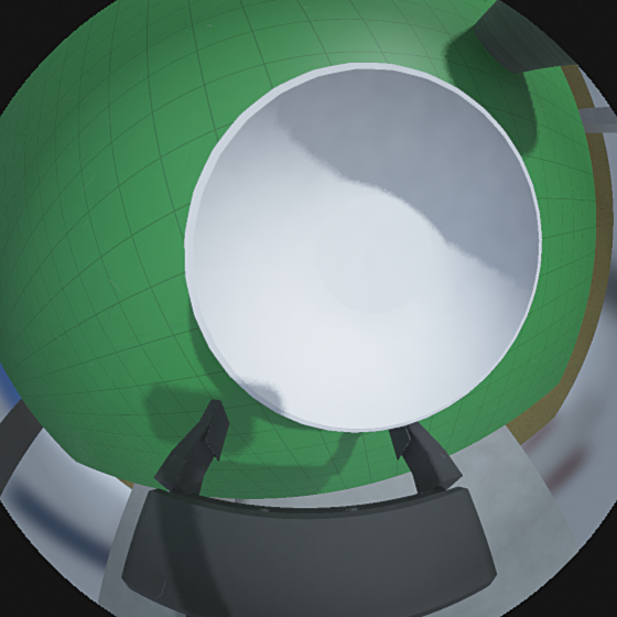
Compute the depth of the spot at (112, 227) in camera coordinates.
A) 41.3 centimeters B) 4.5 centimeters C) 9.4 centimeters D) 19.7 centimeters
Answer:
C
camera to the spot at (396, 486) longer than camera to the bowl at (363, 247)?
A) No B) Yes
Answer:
B
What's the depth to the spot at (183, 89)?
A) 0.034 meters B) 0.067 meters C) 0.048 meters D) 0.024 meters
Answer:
B
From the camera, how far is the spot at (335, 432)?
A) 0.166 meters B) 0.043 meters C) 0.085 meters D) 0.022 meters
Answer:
A
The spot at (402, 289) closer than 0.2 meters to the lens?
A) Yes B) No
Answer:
A
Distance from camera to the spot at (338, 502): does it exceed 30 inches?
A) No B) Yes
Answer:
A
